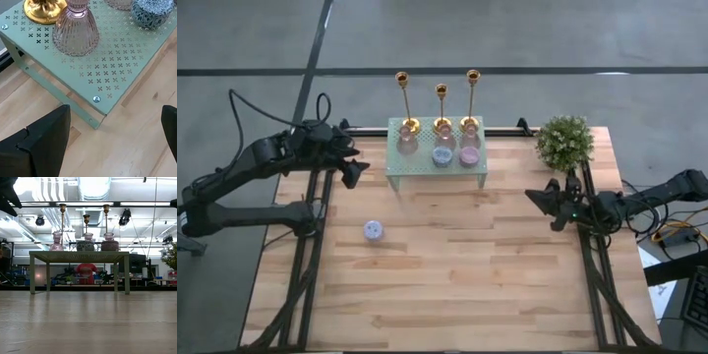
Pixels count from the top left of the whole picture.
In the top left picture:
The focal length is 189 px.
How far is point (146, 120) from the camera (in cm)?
38.1
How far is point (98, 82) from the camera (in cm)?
25.4
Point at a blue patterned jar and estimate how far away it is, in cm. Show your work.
Pixel: (152, 7)
Opposite edges: (133, 2), (171, 12)
Size in the image = √((171 − 133)² + (12 − 2)²) = 39 px
Actual size ≈ 5.7 cm
Depth = focal length × actual size ÷ size in the image = 189 × 5.7 ÷ 39 = 27.6 cm
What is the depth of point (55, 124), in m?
0.080
